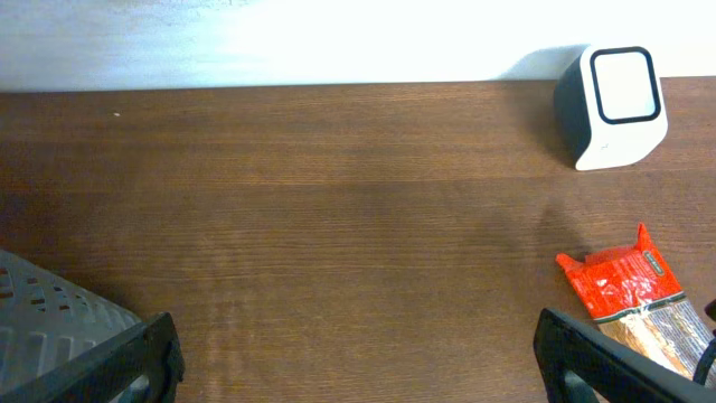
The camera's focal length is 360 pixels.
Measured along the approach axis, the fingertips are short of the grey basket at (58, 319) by 3.7 inches.
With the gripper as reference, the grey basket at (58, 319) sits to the left.
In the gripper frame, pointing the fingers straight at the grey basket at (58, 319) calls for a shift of 7.2 inches to the left and 3.4 inches down.
